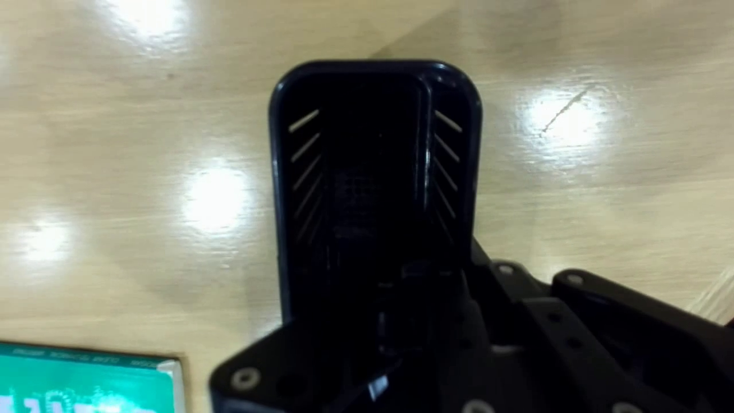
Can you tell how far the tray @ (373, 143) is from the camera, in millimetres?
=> Somewhere near 221 millimetres.
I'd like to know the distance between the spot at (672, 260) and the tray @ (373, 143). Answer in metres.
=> Roughly 0.227 metres in a straight line.
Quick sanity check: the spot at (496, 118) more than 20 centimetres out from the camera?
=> Yes.
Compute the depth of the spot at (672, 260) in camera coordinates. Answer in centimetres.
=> It's about 28.7 centimetres away.
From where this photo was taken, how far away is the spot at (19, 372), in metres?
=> Around 0.320 metres.
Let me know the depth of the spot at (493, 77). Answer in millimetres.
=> Depth: 255 millimetres.
